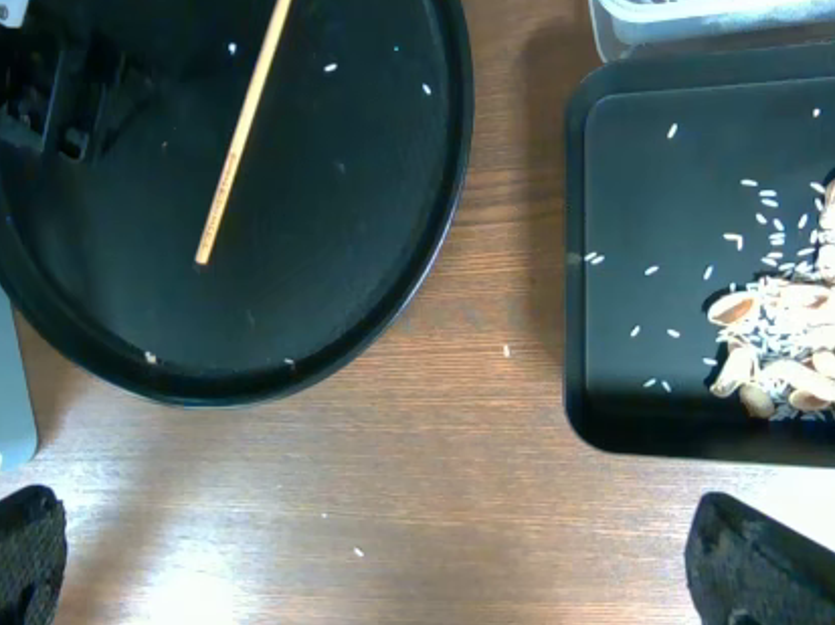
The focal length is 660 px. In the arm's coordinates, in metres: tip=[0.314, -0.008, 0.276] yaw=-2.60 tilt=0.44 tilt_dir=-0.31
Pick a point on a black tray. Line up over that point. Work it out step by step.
Black tray: at (658, 201)
Where the gripper would land: (528, 295)
Error right in the image ≈ 0.065 m
Error up in the image ≈ 0.052 m
Image right, in the arm's axes = (cos(yaw), sin(yaw)) = (cos(-2.60), sin(-2.60)) = (-0.857, -0.516)
Image up, in the arm's axes = (-sin(yaw), cos(yaw)) = (0.516, -0.857)
Move = error right * image right + error up * image up = 0.065 * (-0.857, -0.516) + 0.052 * (0.516, -0.857) = (-0.029, -0.078) m
New position = tip + move = (0.314, -0.008) + (-0.029, -0.078) = (0.285, -0.086) m
Length of the move = sqrt((-0.029)^2 + (-0.078)^2) = 0.083 m
Lined up already (within 0.02 m)? 0.083 >= 0.02, so no
